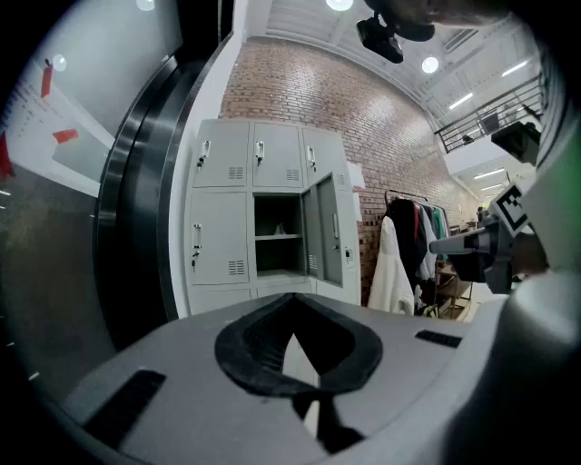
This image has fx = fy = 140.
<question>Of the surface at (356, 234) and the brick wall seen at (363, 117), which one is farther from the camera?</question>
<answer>the brick wall seen at (363, 117)</answer>
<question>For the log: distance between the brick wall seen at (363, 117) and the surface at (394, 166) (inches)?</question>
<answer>around 34.2 inches</answer>
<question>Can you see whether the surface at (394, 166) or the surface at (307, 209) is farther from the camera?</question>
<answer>the surface at (394, 166)</answer>
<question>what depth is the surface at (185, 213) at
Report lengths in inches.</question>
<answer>around 20.6 inches</answer>
